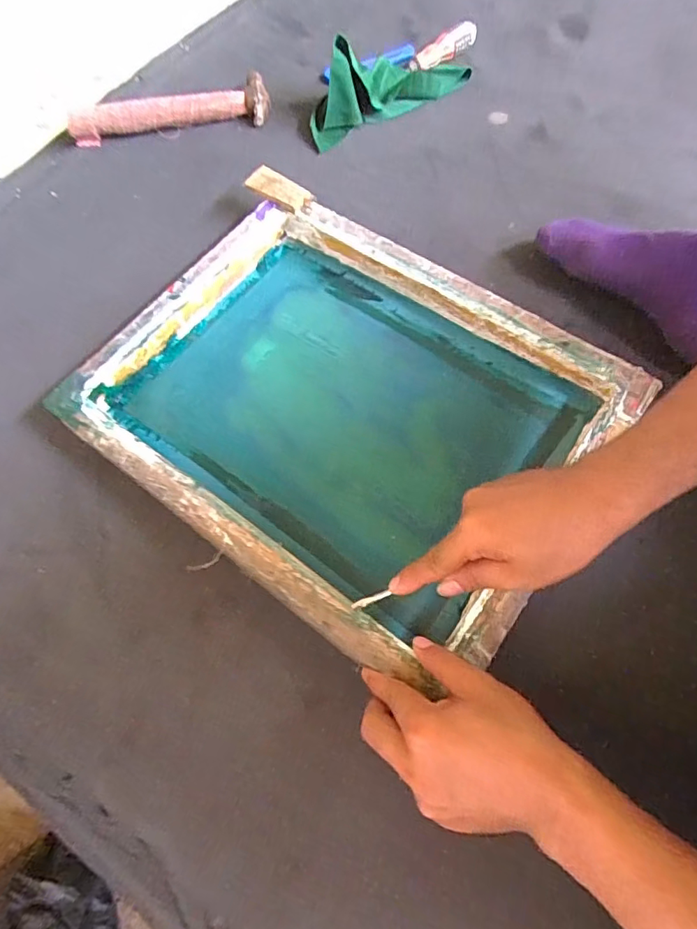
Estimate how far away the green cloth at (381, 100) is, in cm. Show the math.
Edges: (332, 44), (470, 78)
Actual size across the view: about 18.4 cm
Size in the image = sqrt((470 - 332)^2 + (78 - 44)^2) = 142 px
Focal length: about 510 px
Distance = focal length * actual size / size in the image = 510 * 18.4 / 142 = 66.1 cm
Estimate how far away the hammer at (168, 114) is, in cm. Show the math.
Edges: (70, 137), (269, 94)
Actual size across the view: about 26.8 cm
Size in the image = sqrt((269 - 70)^2 + (137 - 94)^2) = 204 px
Distance = focal length * actual size / size in the image = 510 * 26.8 / 204 = 67.0 cm
